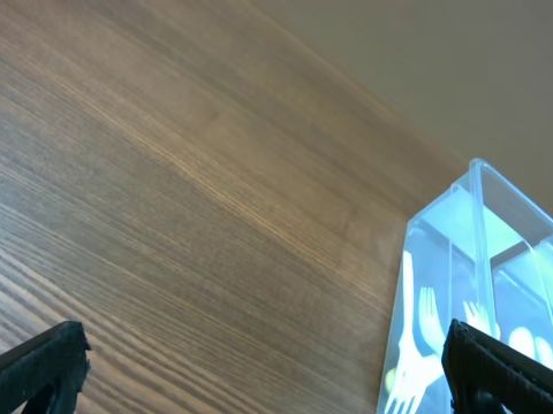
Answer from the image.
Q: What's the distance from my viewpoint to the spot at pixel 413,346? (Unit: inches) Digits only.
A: 11.6
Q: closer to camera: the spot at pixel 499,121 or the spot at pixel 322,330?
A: spot at pixel 322,330
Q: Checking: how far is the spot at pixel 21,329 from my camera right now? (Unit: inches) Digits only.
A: 7.0
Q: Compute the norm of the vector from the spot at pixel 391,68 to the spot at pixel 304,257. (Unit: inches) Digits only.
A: 15.0
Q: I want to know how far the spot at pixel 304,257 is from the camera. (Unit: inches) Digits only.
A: 12.2
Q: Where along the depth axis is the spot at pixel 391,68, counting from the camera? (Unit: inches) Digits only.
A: 22.0
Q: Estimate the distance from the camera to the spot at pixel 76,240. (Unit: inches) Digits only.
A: 8.6
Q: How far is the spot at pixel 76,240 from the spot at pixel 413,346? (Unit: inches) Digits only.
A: 10.1
